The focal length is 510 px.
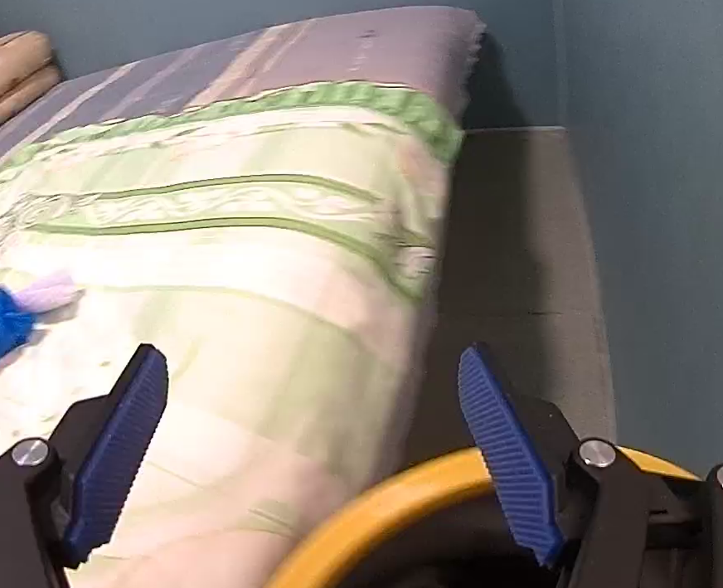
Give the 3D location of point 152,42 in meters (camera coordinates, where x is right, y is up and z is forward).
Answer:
(-0.817, 0.974, 1.705)

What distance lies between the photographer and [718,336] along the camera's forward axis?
0.38 meters

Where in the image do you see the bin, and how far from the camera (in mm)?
(316, 573), 233 mm

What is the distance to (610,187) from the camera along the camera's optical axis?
0.91 metres

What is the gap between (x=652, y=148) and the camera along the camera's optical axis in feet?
1.95

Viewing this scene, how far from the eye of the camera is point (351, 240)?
0.50 metres

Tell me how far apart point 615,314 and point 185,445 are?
0.80m

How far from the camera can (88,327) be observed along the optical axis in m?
0.47

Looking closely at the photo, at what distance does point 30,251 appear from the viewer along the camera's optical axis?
62.4cm

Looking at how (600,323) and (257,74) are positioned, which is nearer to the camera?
(600,323)

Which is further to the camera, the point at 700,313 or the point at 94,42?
the point at 94,42

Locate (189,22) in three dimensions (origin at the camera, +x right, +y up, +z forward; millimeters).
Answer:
(-633, 997, 1620)

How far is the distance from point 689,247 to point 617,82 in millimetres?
426

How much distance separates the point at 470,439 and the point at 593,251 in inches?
22.08

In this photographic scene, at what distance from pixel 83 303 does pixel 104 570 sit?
1.077 ft

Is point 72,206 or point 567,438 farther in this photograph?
point 72,206

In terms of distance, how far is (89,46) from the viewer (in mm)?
1759

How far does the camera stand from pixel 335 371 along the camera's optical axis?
40.3 cm
